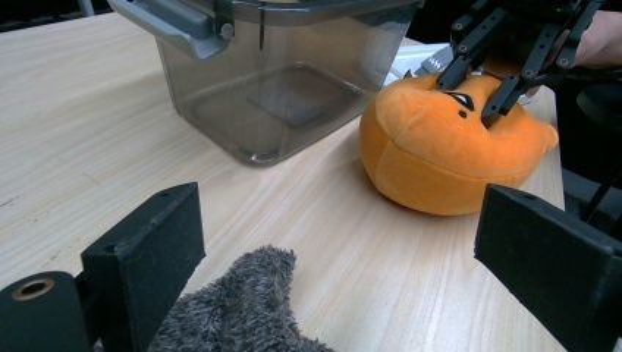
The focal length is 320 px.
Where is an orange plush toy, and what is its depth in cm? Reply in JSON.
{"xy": [433, 156], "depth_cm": 20.6}
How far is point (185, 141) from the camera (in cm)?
27.2
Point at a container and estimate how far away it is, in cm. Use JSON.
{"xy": [277, 65], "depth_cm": 19.8}
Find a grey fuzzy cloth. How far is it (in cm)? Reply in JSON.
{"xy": [233, 317], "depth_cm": 14.3}
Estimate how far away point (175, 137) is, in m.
0.275
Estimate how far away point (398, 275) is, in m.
0.208
